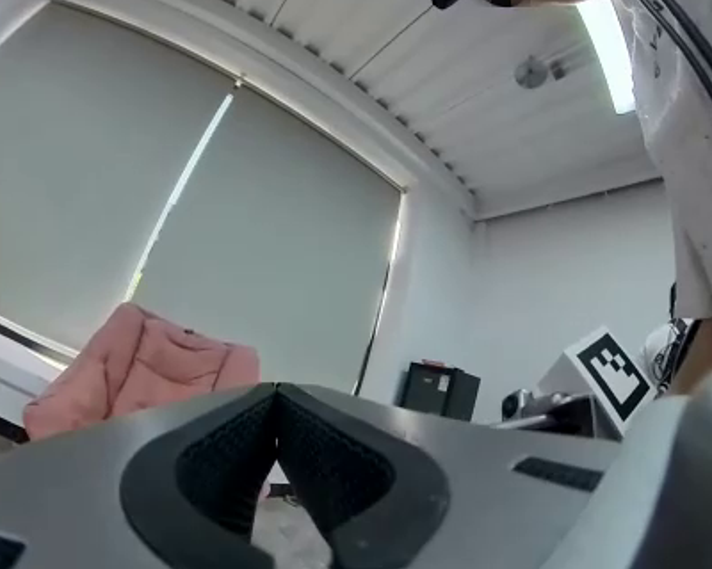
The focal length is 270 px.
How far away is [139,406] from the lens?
0.69 m

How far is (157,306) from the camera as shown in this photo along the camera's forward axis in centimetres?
114.2

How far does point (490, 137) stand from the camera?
7.016 ft

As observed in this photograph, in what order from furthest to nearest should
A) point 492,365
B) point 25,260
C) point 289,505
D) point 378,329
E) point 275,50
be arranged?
point 492,365 → point 378,329 → point 275,50 → point 289,505 → point 25,260

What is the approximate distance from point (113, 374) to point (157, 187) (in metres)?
1.03

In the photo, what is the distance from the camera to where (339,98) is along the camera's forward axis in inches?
69.30

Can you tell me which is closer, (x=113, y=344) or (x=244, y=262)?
(x=113, y=344)

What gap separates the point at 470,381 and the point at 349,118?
6.928 ft

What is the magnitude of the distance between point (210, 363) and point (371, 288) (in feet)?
4.79

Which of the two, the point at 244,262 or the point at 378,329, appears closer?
the point at 244,262

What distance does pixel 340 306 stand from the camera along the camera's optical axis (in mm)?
1989

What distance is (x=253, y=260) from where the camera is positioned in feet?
5.01

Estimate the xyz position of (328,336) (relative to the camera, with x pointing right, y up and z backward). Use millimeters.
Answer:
(-186, -373, -1905)

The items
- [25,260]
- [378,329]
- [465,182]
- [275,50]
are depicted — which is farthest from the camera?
[465,182]

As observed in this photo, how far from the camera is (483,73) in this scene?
1.57 m

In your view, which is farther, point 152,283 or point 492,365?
point 492,365

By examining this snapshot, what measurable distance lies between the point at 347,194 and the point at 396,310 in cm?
98.2

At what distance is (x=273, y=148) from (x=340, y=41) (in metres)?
0.92

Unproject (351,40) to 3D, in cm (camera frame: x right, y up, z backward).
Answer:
(8.0, 165.3, -145.1)

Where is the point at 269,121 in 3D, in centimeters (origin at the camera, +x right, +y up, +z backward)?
(-55.7, 115.7, -162.5)

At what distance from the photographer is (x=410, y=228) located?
7.799ft

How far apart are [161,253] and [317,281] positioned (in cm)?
103.4

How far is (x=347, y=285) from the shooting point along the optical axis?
80.31 inches
